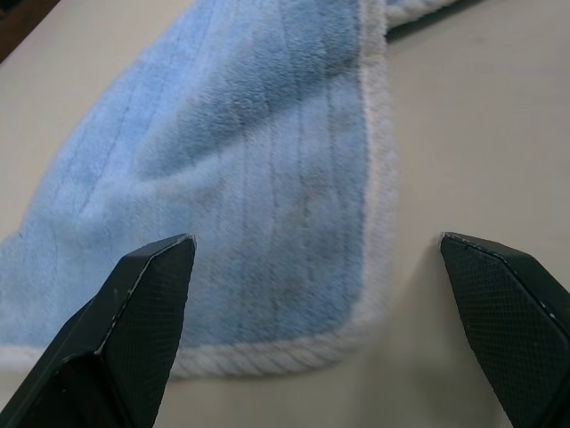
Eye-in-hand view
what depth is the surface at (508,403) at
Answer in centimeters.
I'd say 7.0 cm.
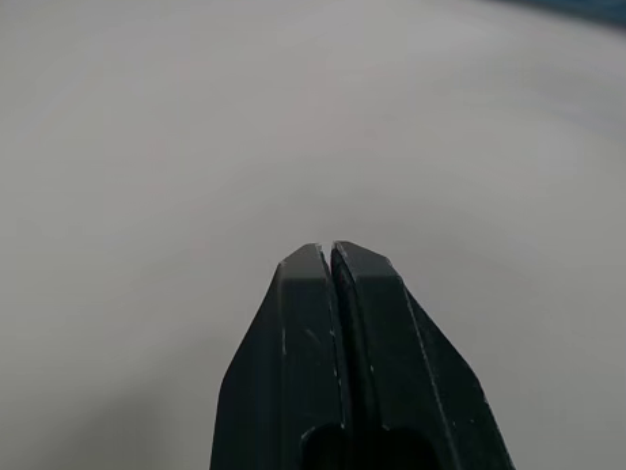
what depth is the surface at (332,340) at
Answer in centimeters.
I'd say 6.8 cm.
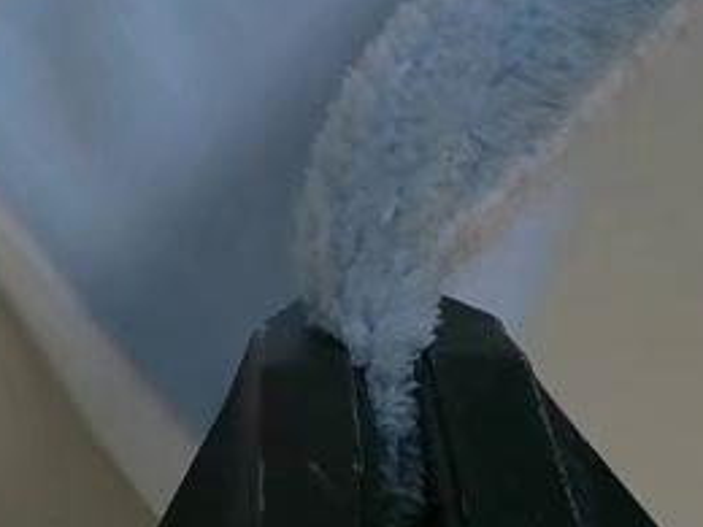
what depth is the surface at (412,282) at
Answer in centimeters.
I'd say 8.2 cm.
